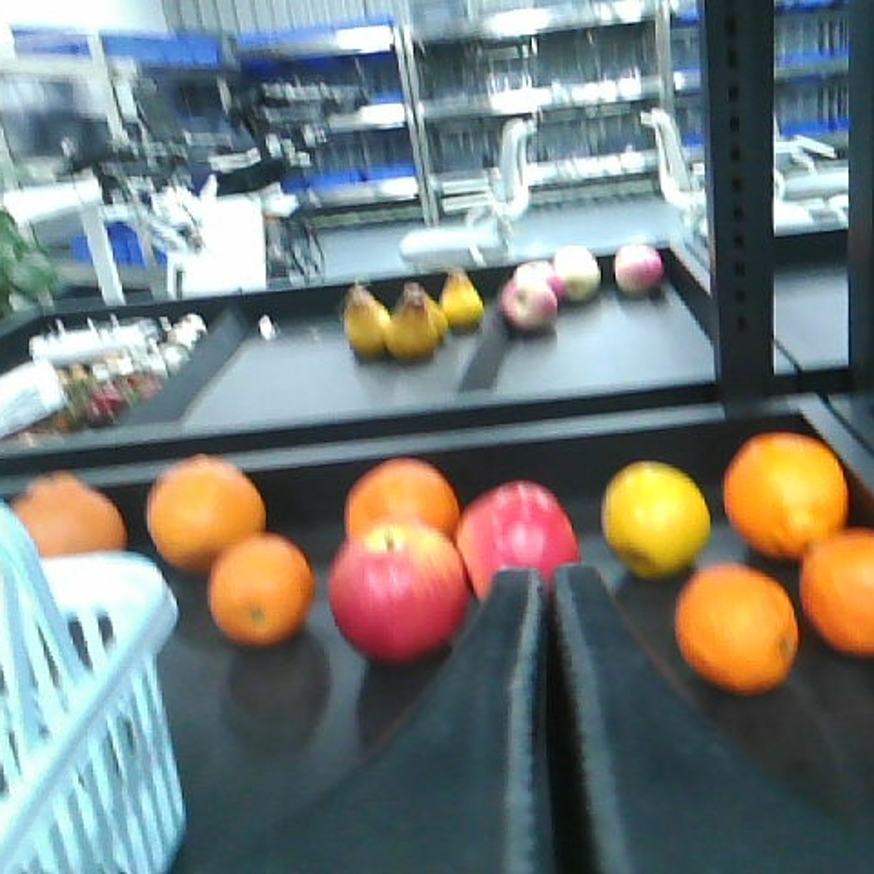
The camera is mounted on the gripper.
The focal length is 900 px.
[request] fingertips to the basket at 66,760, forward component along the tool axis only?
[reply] Approximately 19.2 centimetres.
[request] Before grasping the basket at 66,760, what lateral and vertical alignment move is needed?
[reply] Just 18.9 centimetres left and 19.0 centimetres down.
